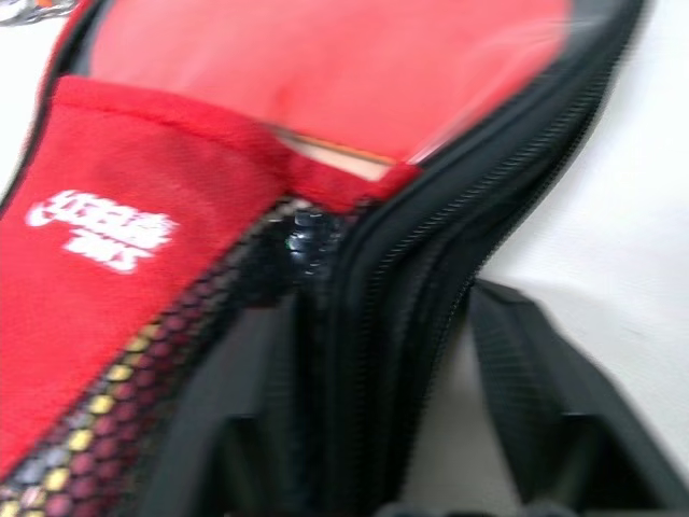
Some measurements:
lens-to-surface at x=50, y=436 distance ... 7.9 cm
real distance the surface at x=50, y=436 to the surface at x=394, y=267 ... 7.3 cm
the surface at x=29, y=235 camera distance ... 9.9 cm
